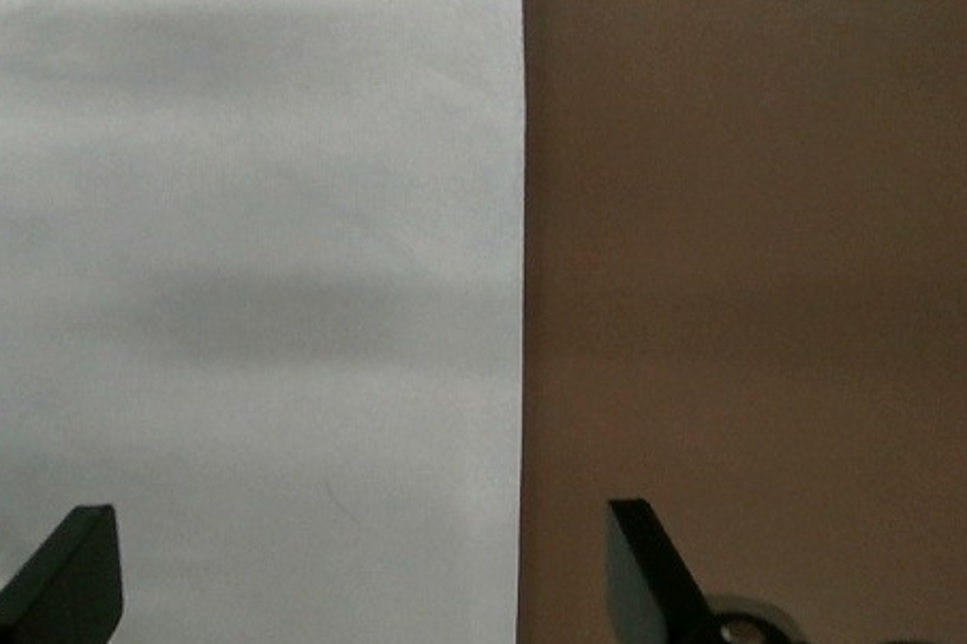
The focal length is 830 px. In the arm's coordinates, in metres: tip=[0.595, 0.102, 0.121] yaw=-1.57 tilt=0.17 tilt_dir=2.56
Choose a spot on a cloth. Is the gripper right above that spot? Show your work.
Cloth: at (127, 108)
Where the gripper would land: (418, 296)
Offset right in the picture ≈ -0.096 m
Offset up in the picture ≈ 0.065 m
Picture right, in the arm's axes = (cos(yaw), sin(yaw)) = (cos(-1.57), sin(-1.57)) = (0.001, -1.000)
Picture up, in the arm's axes = (-sin(yaw), cos(yaw)) = (1.000, 0.001)
Move = offset right · picture right + offset up · picture up = -0.096 · (0.001, -1.000) + 0.065 · (1.000, 0.001) = (0.065, 0.096) m
New position = tip + move = (0.595, 0.102) + (0.065, 0.096) = (0.660, 0.198) m
Distance to move = √(0.065² + 0.096²) = 0.116 m
Lined up (within 0.02 m)? 0.116 ≥ 0.02, so no
